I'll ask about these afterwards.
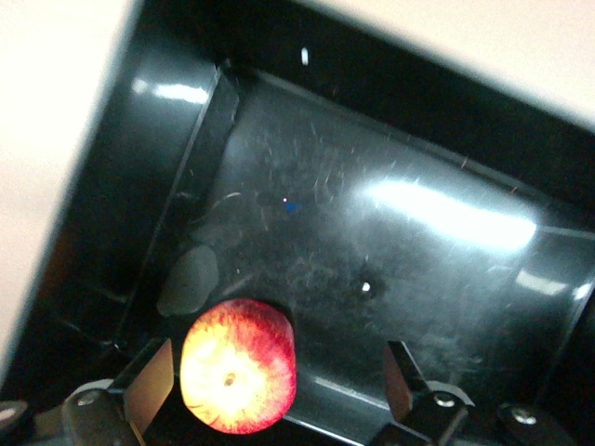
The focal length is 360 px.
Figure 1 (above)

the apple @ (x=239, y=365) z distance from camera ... 0.186 metres
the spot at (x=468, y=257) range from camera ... 0.252 metres
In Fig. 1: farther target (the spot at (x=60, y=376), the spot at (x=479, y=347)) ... the spot at (x=479, y=347)
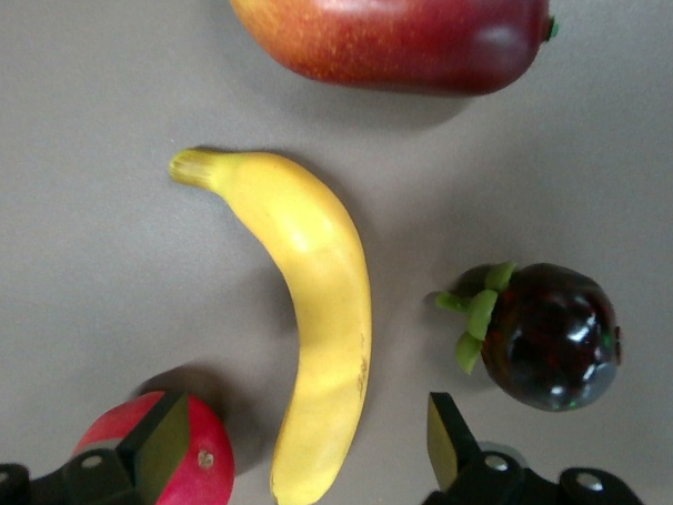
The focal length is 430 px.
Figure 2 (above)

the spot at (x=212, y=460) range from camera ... 0.200 metres
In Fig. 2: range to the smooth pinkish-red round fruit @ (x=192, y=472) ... 0.189 metres
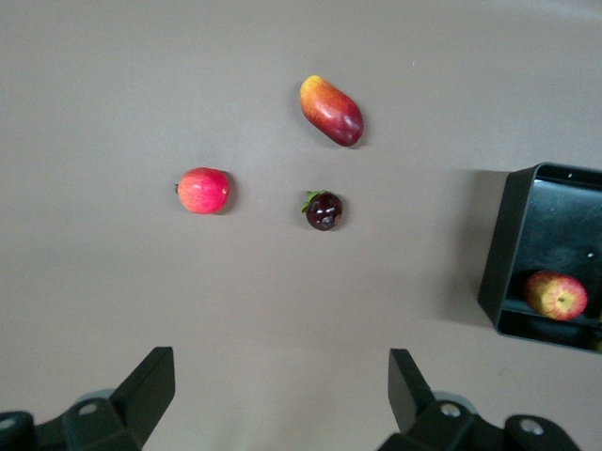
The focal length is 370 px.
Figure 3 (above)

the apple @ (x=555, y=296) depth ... 0.519 metres
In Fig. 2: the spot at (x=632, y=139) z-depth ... 0.194 metres
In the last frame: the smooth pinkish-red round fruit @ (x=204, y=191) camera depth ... 0.562 metres
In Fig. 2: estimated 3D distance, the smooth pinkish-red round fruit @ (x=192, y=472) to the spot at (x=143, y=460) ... 0.083 metres
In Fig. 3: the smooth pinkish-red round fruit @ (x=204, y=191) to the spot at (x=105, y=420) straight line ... 0.487 metres
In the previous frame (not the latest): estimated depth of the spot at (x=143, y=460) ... 0.118 metres
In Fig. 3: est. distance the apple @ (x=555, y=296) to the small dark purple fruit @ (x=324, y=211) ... 0.354 metres
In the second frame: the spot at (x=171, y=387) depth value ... 0.238 metres
